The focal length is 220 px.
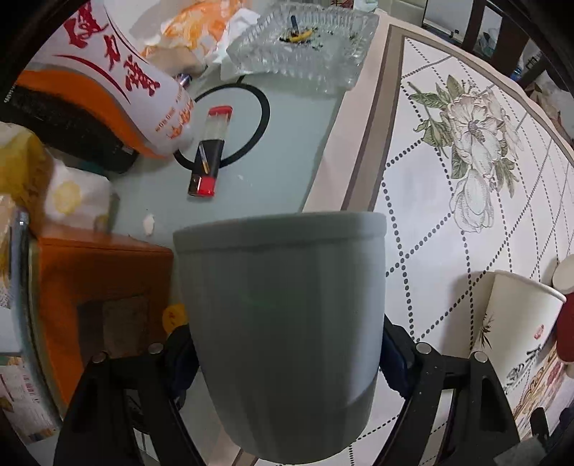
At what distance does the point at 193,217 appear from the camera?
180 millimetres

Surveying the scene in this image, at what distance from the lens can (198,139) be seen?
0.605 ft

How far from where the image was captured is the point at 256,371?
6.3 cm

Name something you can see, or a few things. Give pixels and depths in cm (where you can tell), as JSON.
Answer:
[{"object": "glass ashtray", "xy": [305, 47]}, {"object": "grey cup", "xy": [283, 323], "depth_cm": 6.1}, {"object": "lighter", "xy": [210, 151], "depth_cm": 17.3}, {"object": "tabletop", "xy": [423, 201], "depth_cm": 15.0}]

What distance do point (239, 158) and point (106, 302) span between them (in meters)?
0.15

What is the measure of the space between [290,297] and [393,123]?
0.18 meters

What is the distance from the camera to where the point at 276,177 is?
0.17 meters

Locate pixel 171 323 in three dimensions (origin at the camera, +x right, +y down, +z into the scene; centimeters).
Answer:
(-10.2, 7.0, 16.3)

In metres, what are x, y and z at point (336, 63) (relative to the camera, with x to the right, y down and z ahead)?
(0.048, -0.180, 0.163)

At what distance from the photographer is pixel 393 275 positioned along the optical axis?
150 millimetres

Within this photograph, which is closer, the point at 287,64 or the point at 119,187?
the point at 287,64

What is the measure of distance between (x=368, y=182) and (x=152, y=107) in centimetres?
17.9

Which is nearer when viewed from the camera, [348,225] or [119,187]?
[348,225]

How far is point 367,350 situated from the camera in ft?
0.23

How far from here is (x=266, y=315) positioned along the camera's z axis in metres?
0.06

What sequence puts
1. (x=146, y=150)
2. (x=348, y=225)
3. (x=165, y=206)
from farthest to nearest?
(x=165, y=206), (x=146, y=150), (x=348, y=225)

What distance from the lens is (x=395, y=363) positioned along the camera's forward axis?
7.1 cm

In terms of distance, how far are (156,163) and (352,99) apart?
0.669 ft
